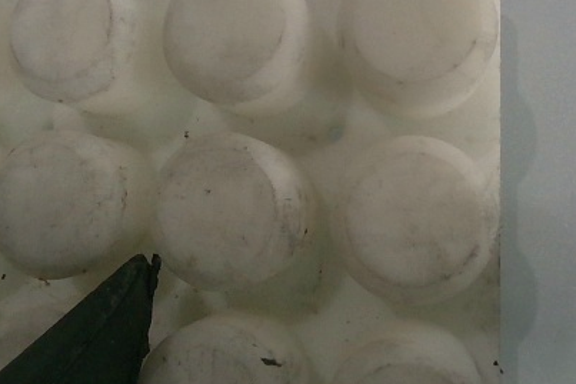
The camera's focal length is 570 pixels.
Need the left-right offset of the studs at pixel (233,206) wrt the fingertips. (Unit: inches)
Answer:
Looks like 0.8 in left.
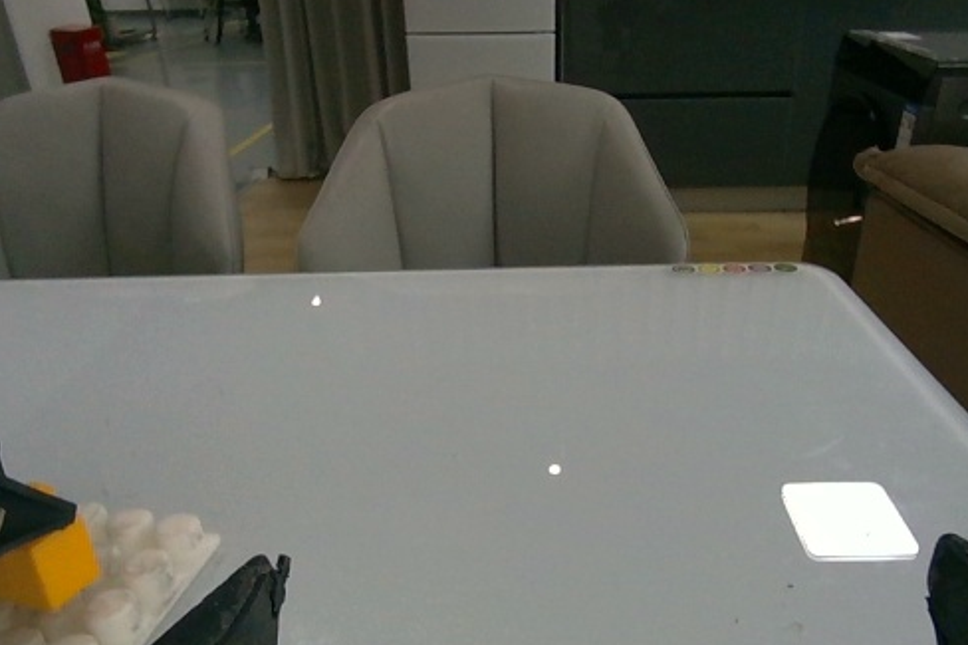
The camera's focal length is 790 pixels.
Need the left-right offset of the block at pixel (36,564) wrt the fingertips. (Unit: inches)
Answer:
Looks like 9.3 in left.
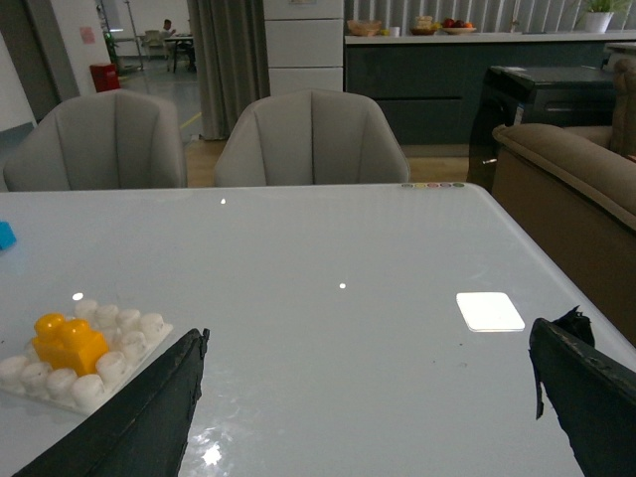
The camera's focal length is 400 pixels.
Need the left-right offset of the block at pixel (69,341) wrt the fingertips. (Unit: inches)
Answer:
Looks like 9.8 in left.
